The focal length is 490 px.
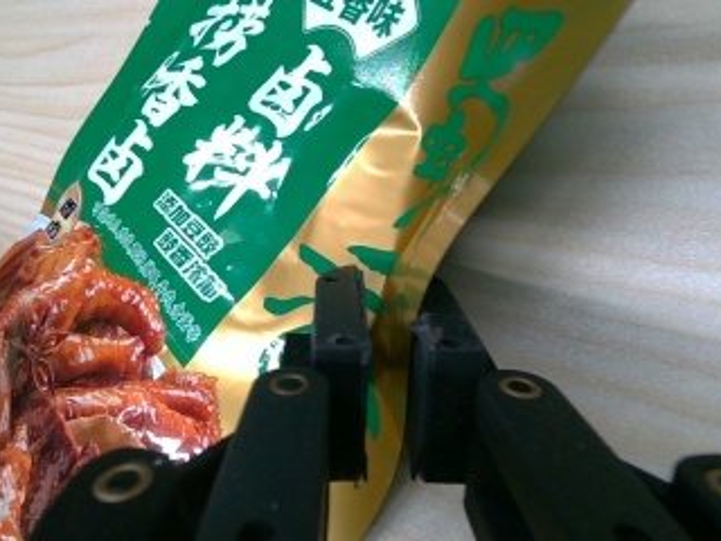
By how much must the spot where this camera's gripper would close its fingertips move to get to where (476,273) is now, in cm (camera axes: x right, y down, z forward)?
(2.5, -0.6, 0.0)

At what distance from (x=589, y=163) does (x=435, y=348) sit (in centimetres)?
6.2

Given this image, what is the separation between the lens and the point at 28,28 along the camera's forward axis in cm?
20.7

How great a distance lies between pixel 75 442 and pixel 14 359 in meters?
0.039

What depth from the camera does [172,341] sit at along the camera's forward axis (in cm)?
12.2

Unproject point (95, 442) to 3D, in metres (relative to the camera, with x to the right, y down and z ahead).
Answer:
(-0.068, 0.044, 0.121)

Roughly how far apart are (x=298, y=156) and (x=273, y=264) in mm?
29

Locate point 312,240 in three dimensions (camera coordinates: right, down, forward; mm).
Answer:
(-12, -7, 117)

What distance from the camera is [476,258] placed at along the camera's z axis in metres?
0.113

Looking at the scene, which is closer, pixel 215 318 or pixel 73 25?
pixel 215 318

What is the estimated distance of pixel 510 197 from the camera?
0.113 metres

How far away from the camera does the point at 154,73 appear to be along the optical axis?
150 mm

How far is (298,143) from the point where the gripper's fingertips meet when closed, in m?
0.045

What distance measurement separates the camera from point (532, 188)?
111 mm

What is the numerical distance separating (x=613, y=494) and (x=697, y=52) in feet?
0.309

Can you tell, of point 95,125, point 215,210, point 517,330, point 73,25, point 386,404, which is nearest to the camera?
point 386,404

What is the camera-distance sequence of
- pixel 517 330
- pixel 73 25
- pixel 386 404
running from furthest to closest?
pixel 73 25 > pixel 517 330 > pixel 386 404

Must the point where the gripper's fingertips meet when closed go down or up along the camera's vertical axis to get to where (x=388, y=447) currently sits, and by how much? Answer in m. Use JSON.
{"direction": "down", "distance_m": 0.024}

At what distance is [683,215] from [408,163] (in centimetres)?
5.4

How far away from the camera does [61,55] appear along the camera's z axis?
0.625ft

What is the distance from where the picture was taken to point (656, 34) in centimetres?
10.7

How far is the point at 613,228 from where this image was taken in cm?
10.2

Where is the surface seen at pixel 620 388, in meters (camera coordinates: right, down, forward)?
(0.049, 0.022, 0.095)

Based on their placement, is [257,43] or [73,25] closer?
[257,43]

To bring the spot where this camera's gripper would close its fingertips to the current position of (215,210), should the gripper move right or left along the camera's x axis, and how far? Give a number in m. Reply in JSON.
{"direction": "left", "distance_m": 0.040}

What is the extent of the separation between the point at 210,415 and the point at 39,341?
0.065 metres
